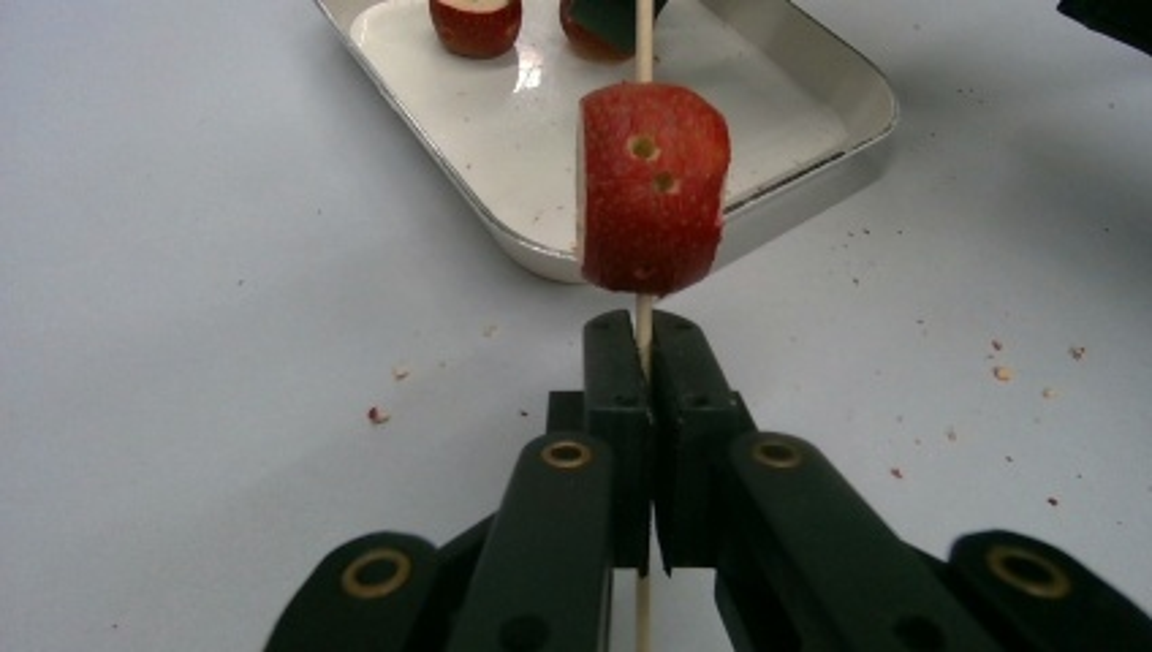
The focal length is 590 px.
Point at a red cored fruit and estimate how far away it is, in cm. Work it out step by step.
Location: (653, 145)
Opposite edges: (653, 85), (653, 292)
Size in the image = 292 - 85 = 207 px
Real size: about 2.6 cm
Depth = focal length * real size / size in the image = 590 * 2.6 / 207 = 7.4 cm
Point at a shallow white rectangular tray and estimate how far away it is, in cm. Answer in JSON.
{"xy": [802, 96], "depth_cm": 20.9}
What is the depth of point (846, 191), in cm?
18.8
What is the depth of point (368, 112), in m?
0.17
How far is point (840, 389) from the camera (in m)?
0.15
